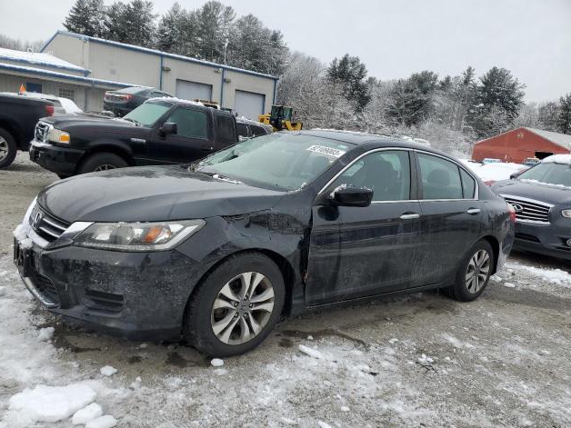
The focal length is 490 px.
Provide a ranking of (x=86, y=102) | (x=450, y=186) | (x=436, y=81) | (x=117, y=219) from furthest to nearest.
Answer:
(x=436, y=81), (x=86, y=102), (x=450, y=186), (x=117, y=219)

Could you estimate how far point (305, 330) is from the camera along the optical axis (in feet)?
13.1

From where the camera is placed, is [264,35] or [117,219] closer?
[117,219]

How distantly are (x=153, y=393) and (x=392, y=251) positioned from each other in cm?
220

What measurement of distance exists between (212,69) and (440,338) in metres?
35.8

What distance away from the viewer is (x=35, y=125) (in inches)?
354

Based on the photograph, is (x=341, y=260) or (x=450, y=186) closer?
(x=341, y=260)

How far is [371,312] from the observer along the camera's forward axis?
182 inches

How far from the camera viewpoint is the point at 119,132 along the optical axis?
7.46 metres

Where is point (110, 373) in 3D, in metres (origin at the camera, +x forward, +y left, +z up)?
(2.96, 1.05, -0.96)

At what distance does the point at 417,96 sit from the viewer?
212 feet

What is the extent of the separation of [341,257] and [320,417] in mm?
1247

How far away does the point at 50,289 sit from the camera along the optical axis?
306cm

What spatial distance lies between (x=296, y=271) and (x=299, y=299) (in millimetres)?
234

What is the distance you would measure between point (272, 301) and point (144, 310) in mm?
886

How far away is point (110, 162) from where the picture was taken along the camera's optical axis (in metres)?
7.38

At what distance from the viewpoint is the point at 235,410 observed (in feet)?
9.17

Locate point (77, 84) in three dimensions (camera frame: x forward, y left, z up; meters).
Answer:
(31.04, 13.08, 8.18)

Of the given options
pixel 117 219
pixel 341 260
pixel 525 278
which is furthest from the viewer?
pixel 525 278

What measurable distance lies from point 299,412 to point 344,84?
61.5 m

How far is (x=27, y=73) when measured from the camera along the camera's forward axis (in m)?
28.8

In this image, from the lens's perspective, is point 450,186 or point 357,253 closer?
point 357,253

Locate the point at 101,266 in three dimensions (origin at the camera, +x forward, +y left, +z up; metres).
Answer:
(2.87, 1.07, -0.31)
